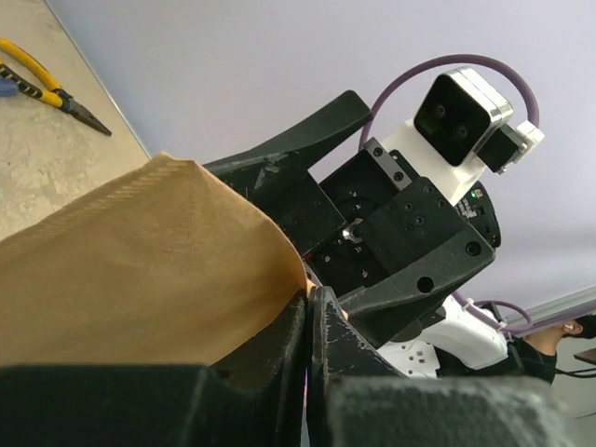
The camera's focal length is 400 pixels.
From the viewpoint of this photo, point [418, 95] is 24.8 inches away.
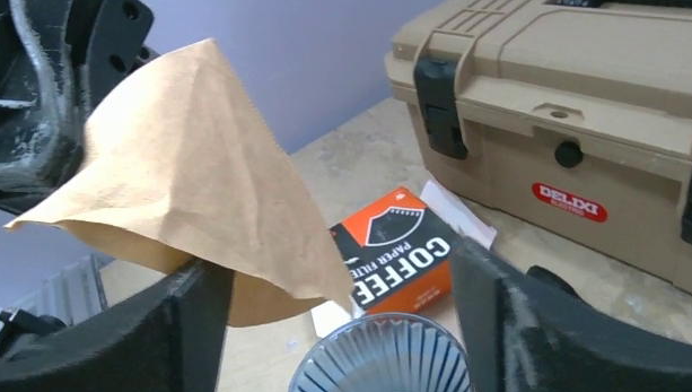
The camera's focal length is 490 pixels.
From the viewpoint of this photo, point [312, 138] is 33.6 inches away.
